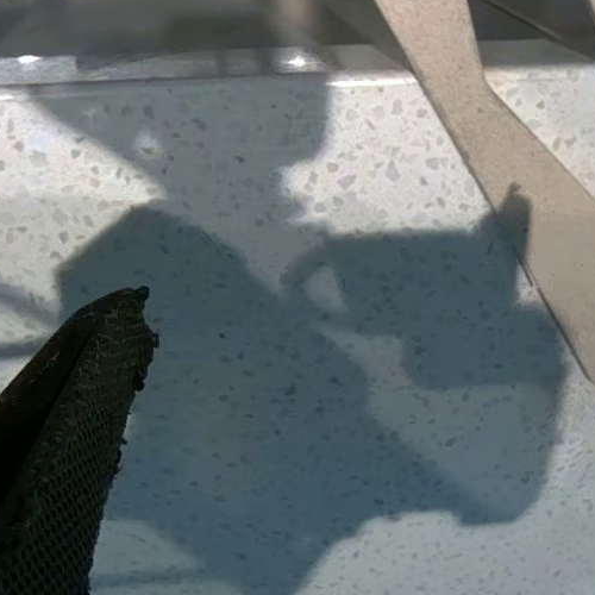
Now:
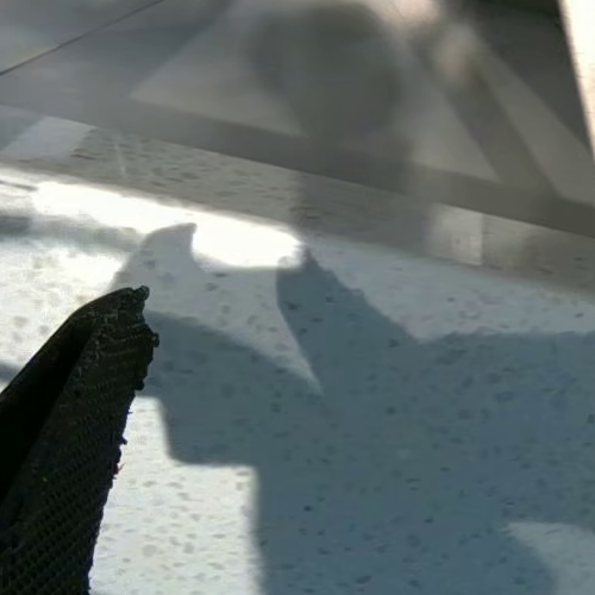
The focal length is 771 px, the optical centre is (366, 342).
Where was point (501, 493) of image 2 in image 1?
[376, 272]
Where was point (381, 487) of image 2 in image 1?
[276, 297]
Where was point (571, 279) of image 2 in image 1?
[369, 65]
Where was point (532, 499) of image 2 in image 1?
[403, 270]
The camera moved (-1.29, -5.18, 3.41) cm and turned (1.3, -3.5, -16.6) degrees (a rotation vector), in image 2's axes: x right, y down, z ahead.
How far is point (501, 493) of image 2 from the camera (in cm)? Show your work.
In image 1: (376, 272)
Lens distortion: small
With the camera's turn undone = (376, 272) rotated by (-1.3, 3.5, 16.6) degrees = (440, 302)
Parallax in y = 302 - 493 = -191 px
Pixels from centre = 302 - 342 = -40 px
Depth = (focal length · move down - pixels from centre · move ahead) / parallax = (771 · (-5.18) - (-40) · 3.41) / (-191) = (-3993.78 - (-136.4)) / (-191) = -3857.38 / (-191) = 20.2 cm
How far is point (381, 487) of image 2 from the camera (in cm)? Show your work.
In image 1: (276, 297)
Lens distortion: small
With the camera's turn undone = (276, 297) rotated by (-1.3, 3.5, 16.6) degrees = (337, 298)
Parallax in y = 298 - 487 = -189 px
Pixels from centre = 298 - 342 = -44 px
Depth = (focal length · move down - pixels from centre · move ahead) / parallax = (771 · (-5.18) - (-44) · 3.41) / (-189) = (-3993.78 - (-150.04)) / (-189) = -3843.74 / (-189) = 20.3 cm
